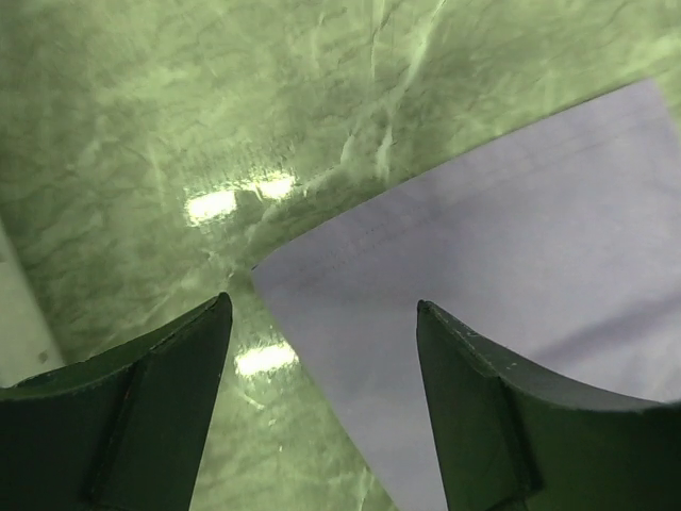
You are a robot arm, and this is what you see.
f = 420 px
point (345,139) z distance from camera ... 6.9 in
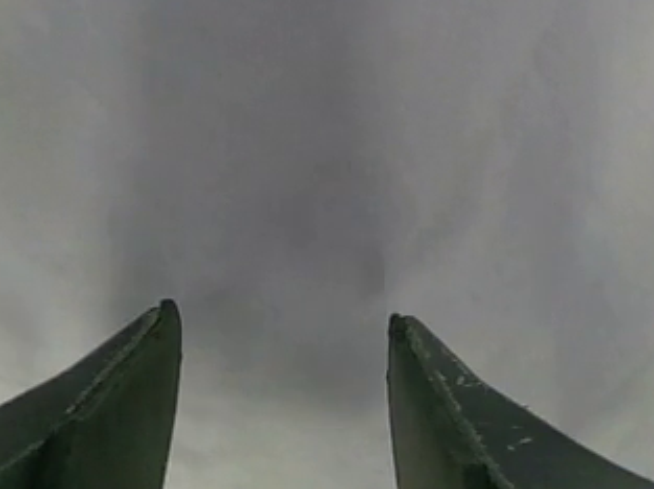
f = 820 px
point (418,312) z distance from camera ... 6.8 in
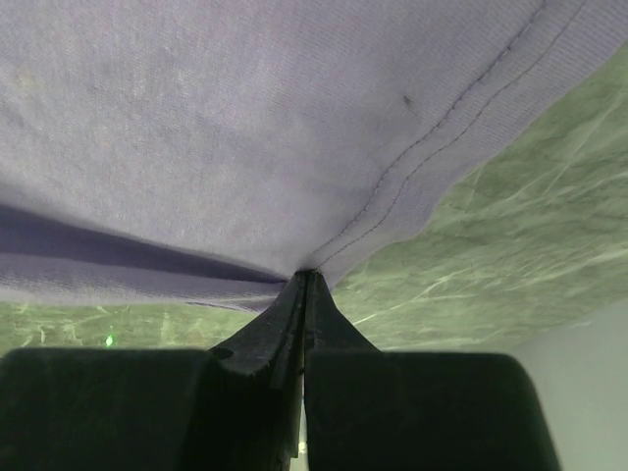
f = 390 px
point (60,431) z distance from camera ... 1.2 in
